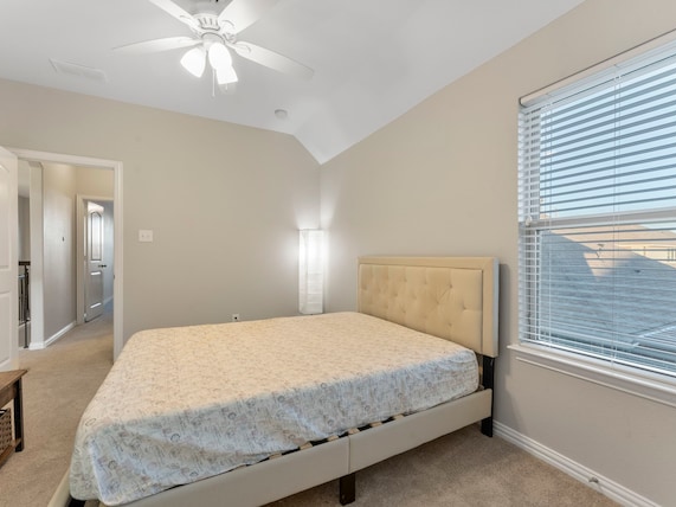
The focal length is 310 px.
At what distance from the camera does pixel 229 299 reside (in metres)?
3.71

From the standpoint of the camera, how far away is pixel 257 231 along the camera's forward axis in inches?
153

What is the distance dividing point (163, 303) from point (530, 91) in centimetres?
374

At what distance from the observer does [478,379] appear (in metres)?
2.02

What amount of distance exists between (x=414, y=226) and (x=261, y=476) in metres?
2.10

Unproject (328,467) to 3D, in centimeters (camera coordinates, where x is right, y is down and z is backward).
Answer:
(-4, 96, -138)

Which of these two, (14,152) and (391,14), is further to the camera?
(14,152)

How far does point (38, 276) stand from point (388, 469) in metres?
4.50

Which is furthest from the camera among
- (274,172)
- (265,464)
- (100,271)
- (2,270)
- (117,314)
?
(100,271)

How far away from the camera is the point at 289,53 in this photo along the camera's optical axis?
247cm

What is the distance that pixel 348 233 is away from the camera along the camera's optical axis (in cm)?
366

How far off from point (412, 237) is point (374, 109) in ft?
4.24

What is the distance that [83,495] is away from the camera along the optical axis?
1007 millimetres

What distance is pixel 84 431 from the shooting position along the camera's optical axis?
1021 mm

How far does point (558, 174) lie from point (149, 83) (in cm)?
342

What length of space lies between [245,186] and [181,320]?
173cm

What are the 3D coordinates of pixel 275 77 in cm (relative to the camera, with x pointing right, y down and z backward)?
(-58, -160, -281)

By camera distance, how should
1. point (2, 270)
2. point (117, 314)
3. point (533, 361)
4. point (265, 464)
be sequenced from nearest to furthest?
point (265, 464), point (533, 361), point (2, 270), point (117, 314)

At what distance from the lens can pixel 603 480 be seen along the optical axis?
154cm

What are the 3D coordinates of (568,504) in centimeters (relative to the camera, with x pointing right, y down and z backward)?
(108, 117, -147)

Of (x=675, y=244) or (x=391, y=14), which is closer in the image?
(x=675, y=244)

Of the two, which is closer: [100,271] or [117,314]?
[117,314]

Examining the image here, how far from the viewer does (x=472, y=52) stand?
82.8 inches
